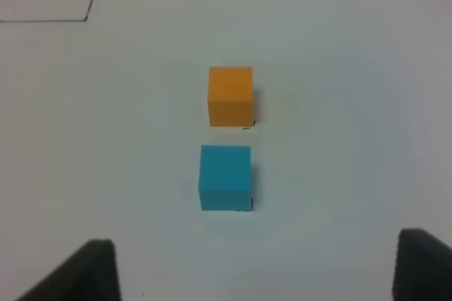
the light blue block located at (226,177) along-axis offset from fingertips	9.0in
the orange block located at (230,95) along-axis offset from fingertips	11.7in
